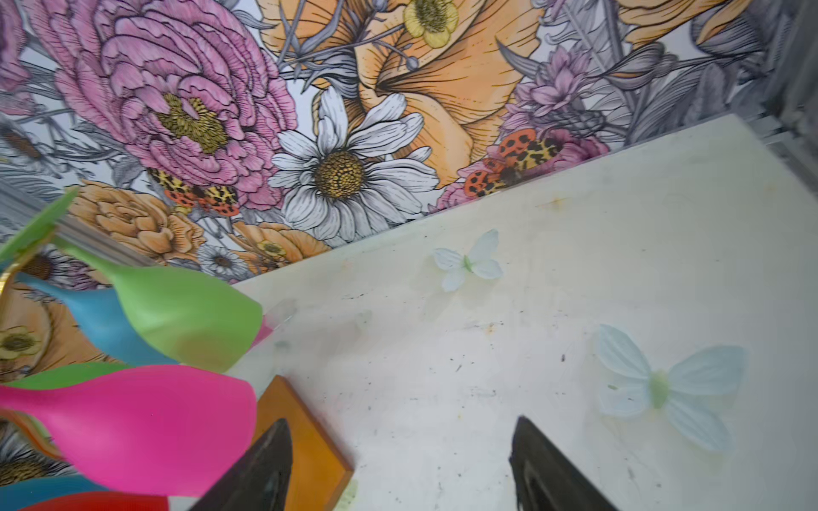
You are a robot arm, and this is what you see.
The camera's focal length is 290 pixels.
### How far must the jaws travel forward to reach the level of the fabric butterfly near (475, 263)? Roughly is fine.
Estimated 311 mm.

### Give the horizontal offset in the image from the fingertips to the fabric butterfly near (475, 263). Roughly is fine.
Best guess: 104 mm right.

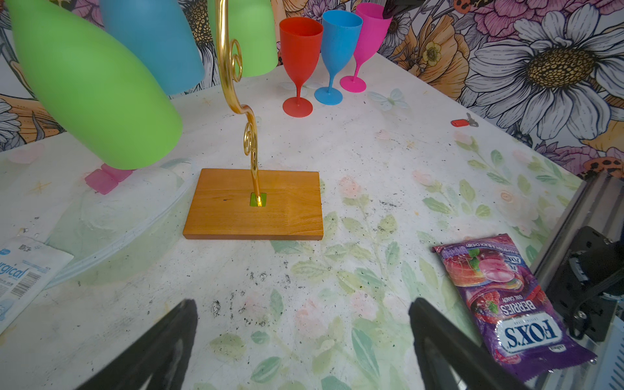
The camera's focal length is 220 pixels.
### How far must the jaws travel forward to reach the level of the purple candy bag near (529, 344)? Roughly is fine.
Estimated 101 mm.

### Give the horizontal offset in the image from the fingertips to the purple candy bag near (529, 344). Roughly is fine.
Best guess: 284 mm right.

